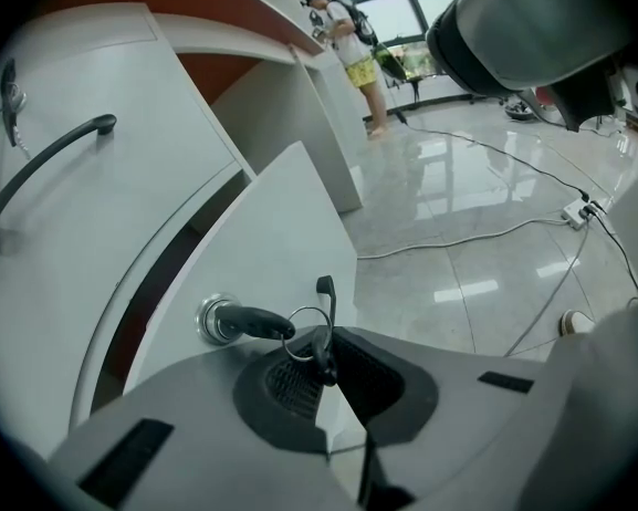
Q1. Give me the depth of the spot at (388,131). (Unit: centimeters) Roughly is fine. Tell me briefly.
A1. Along the camera's viewing axis, the spot at (388,131) is 143 cm out.

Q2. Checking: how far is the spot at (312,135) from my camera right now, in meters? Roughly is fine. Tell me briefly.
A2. Seen from the camera, the spot at (312,135) lies at a depth of 0.55 m.

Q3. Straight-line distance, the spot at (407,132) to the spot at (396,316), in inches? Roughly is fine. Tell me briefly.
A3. The real-world distance between the spot at (407,132) and the spot at (396,316) is approximately 65 in.

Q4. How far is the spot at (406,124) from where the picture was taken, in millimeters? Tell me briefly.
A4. The estimated depth of the spot at (406,124) from the camera is 1377 mm.

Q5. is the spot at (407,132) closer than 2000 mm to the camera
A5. yes

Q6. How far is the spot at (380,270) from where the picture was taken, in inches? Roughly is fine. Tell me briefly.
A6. Looking through the camera, the spot at (380,270) is about 21 in away.

